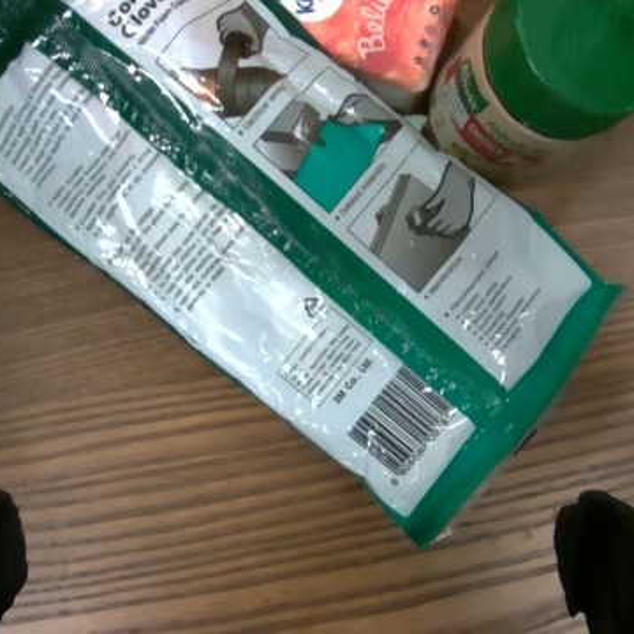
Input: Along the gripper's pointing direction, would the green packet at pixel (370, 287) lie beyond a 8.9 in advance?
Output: no
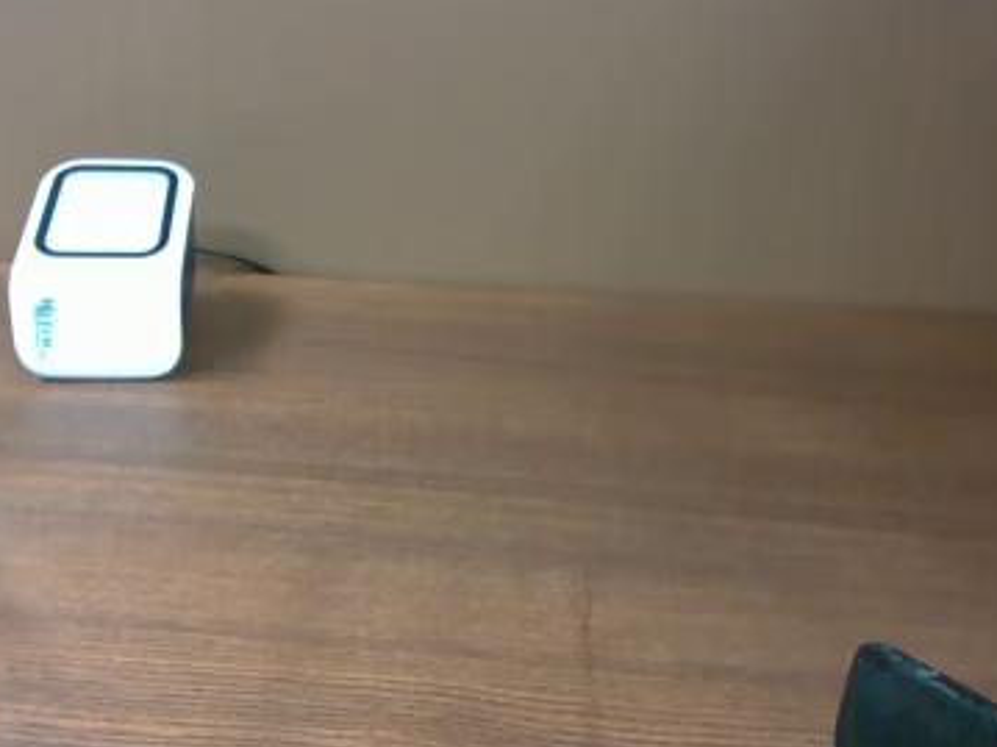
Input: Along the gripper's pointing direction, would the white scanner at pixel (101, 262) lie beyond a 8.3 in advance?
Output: yes
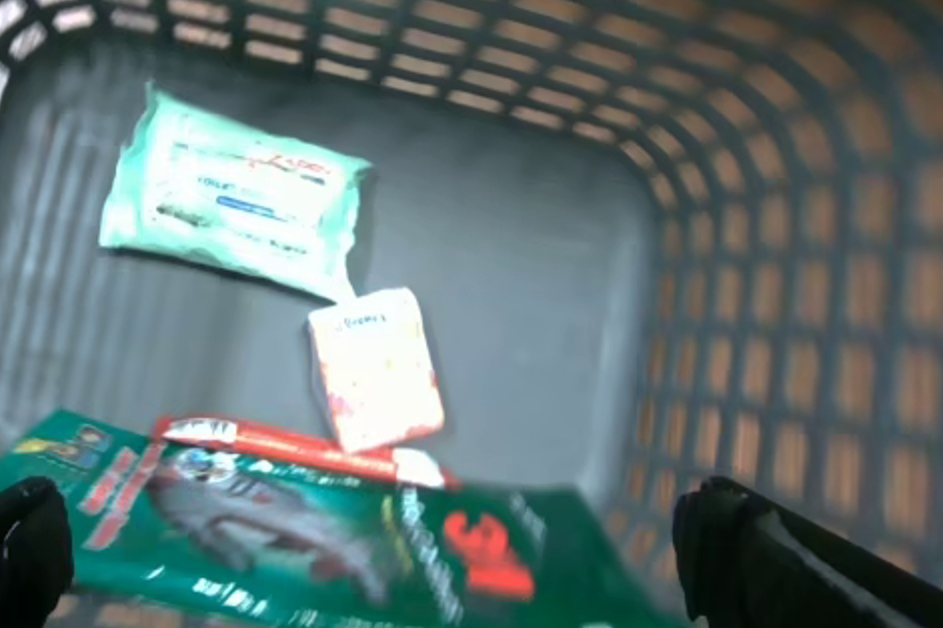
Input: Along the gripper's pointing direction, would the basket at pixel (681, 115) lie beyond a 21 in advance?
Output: no
